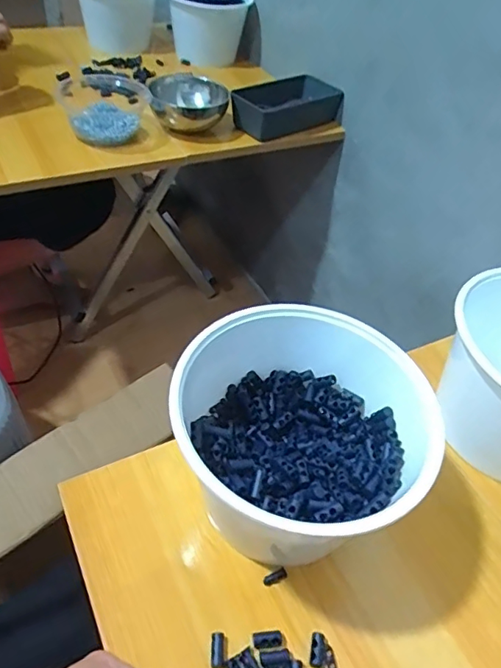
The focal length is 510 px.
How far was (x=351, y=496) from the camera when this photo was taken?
0.332m

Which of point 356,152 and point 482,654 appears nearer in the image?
point 482,654

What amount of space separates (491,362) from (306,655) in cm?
23.9

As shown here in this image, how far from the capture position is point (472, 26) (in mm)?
637

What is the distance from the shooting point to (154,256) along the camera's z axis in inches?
49.83

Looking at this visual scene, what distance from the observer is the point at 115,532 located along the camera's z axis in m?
0.365

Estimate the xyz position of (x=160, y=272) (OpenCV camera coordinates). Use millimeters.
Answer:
(-227, -157, 1291)

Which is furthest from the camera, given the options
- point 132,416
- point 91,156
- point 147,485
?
point 91,156

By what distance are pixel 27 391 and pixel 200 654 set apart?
82.6 centimetres

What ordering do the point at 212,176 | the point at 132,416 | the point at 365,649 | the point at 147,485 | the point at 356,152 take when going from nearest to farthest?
the point at 365,649 → the point at 147,485 → the point at 132,416 → the point at 356,152 → the point at 212,176

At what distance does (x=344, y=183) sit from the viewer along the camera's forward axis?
0.918m

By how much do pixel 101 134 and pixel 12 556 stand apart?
1.961 ft

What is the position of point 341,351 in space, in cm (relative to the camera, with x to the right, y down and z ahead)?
(6.9, 1.3, 39.0)

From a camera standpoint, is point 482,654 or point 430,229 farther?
point 430,229

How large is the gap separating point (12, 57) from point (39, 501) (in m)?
0.690

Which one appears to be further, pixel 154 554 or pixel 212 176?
pixel 212 176

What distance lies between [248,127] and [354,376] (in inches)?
21.70

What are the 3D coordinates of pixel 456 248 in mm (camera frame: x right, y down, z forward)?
(288, -120, 725)

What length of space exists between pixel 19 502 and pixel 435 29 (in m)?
0.826

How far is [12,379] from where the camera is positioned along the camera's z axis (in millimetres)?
1018

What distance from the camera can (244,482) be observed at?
33.8 centimetres

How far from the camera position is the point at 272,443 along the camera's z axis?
15.31 inches

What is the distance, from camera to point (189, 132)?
786 millimetres
